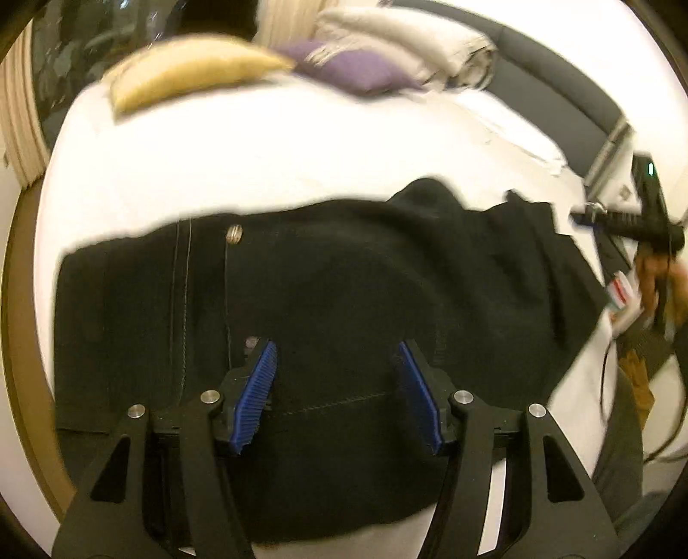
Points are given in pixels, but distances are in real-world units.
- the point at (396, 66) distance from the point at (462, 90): 67.1 cm
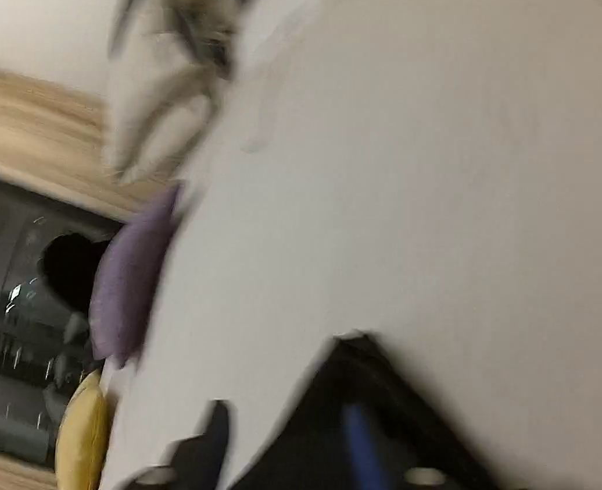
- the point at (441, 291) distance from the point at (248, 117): 55.8 cm
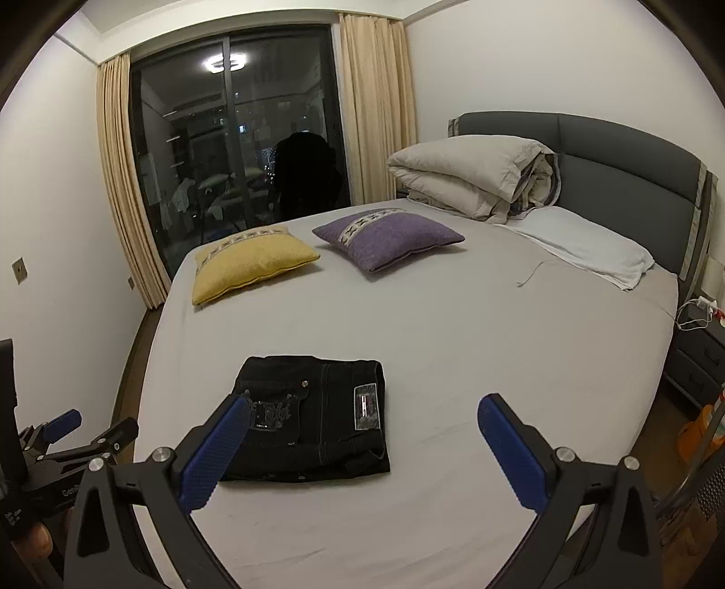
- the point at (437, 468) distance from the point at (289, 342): 38.8 cm
